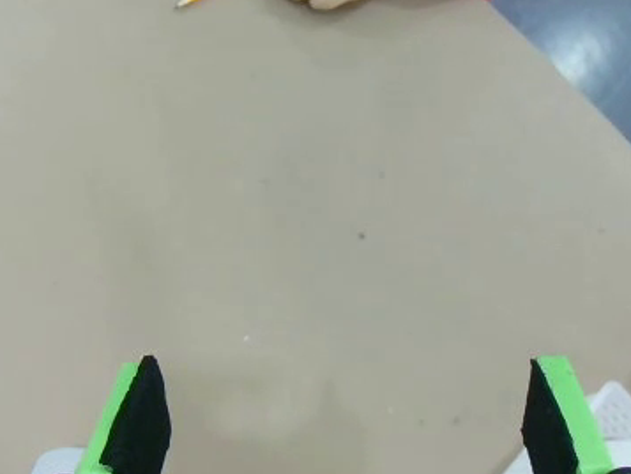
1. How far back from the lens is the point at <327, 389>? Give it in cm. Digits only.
43.6
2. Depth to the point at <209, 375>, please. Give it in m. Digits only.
0.425
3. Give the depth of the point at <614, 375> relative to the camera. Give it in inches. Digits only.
18.7
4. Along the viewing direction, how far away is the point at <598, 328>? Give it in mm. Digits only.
484
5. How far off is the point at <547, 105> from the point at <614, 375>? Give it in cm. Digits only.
24.1
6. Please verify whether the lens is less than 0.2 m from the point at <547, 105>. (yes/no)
No.
